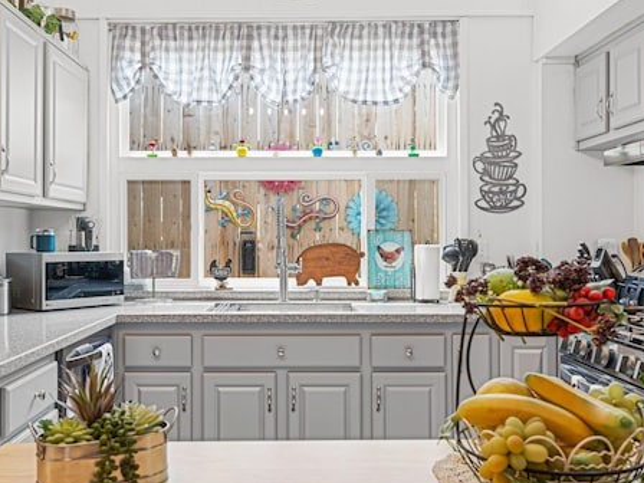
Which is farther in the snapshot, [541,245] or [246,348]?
[541,245]

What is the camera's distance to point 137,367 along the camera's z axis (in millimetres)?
3313

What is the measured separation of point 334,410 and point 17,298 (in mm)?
1555

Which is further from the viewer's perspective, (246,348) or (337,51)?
(337,51)

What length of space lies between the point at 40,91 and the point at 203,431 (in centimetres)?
169

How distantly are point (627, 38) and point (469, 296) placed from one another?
259cm

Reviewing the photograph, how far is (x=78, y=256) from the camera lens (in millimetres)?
3442

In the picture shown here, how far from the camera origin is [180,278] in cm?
415

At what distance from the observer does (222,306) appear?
3.76 m

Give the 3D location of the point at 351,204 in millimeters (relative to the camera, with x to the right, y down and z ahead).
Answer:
(165, -208, 4179)

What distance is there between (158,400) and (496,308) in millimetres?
2461

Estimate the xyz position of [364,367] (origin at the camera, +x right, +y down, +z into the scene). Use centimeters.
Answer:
(19, 57, 335)

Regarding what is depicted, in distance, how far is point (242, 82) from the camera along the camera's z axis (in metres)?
4.17

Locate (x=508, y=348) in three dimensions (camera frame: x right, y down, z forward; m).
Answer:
(0.86, 0.50, 3.47)

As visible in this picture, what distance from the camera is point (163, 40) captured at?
13.2 feet

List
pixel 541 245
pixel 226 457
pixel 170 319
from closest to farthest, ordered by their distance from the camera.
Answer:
pixel 226 457 < pixel 170 319 < pixel 541 245

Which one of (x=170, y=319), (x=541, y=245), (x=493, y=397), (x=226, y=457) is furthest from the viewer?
(x=541, y=245)

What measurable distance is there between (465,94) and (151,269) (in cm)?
195

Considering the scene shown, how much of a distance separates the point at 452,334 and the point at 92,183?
206 centimetres

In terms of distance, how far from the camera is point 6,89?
282 cm

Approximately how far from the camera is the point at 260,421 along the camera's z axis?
10.9ft

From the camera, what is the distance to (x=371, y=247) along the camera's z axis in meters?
4.07
